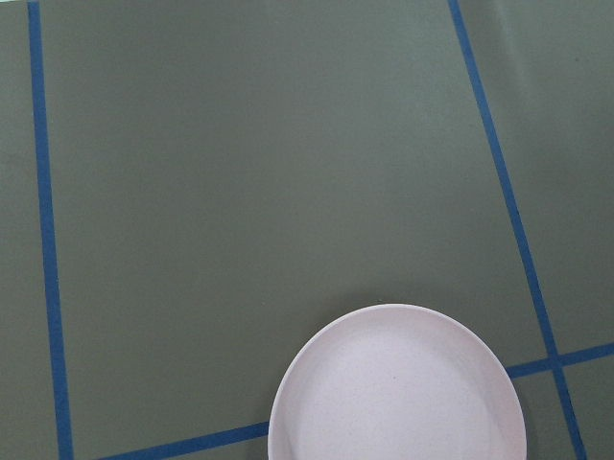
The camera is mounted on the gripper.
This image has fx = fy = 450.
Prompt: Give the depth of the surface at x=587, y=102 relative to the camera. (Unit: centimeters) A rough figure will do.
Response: Around 45 centimeters.

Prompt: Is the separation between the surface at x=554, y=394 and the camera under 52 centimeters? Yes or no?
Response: yes

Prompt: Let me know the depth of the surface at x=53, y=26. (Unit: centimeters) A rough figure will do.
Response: 40 centimeters from the camera.

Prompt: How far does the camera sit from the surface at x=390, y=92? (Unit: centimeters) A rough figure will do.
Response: Depth: 42 centimeters.

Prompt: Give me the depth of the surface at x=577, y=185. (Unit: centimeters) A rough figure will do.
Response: It's about 43 centimeters away.

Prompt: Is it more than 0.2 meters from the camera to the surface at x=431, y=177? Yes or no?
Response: yes

